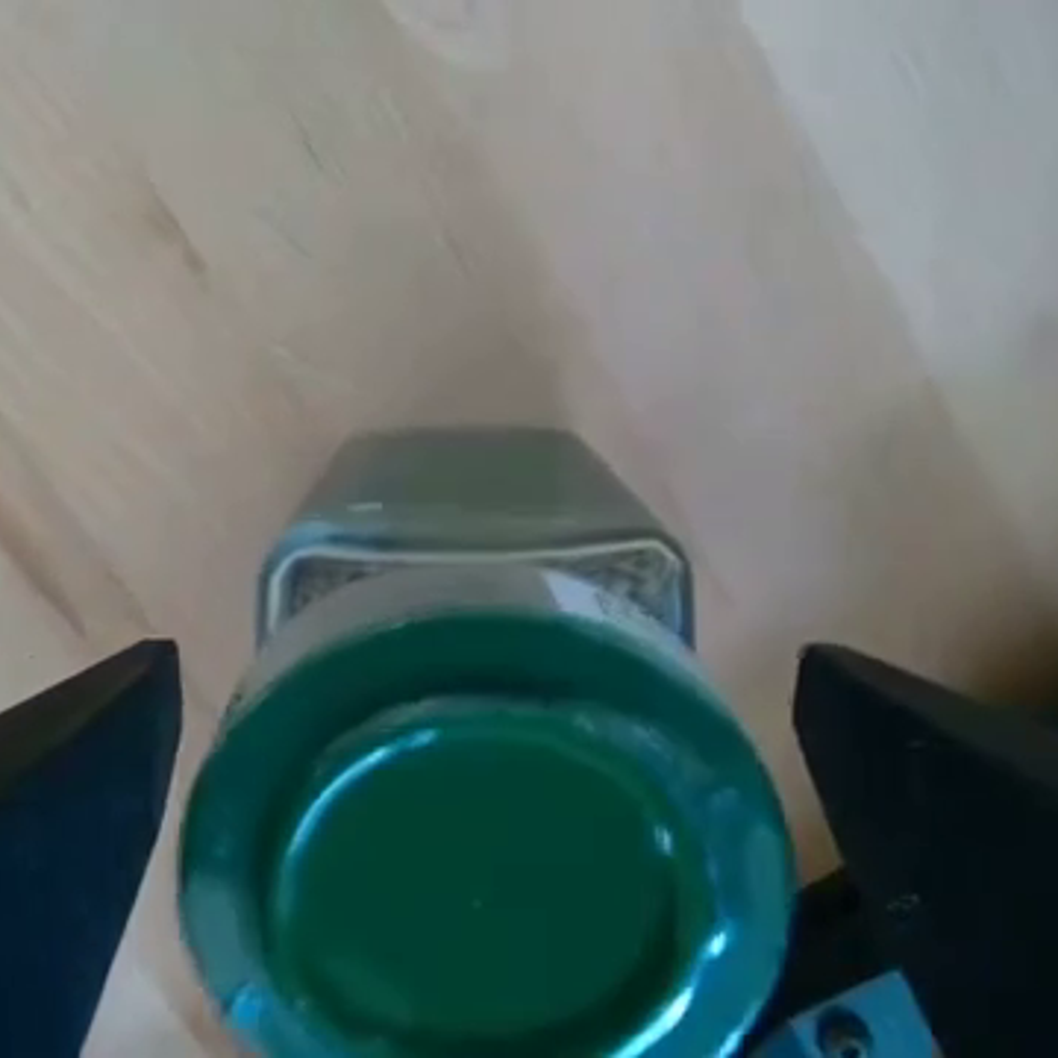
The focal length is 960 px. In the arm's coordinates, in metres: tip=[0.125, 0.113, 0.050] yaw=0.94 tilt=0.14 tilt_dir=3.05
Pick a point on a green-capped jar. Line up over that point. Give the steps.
Green-capped jar: at (483, 839)
Going straight down, the gripper lands at: (501, 684)
Error right in the image: about -0.002 m
Error up in the image: about 0.006 m (measured parallel to the ground, though from here the point appears below the landing spot)
Image right, in the arm's axes = (cos(yaw), sin(yaw)) = (cos(0.94), sin(0.94)) = (0.590, 0.808)
Image up, in the arm's axes = (-sin(yaw), cos(yaw)) = (-0.808, 0.590)
Move = error right * image right + error up * image up = -0.002 * (0.590, 0.808) + 0.006 * (-0.808, 0.590) = (-0.006, 0.002) m
Target = tip + move = (0.125, 0.113) + (-0.006, 0.002) = (0.119, 0.115) m
Length of the move = sqrt((-0.006)^2 + 0.002^2) = 0.006 m
Lined up to begin with (within 0.02 m)? 0.006 < 0.02, so yes
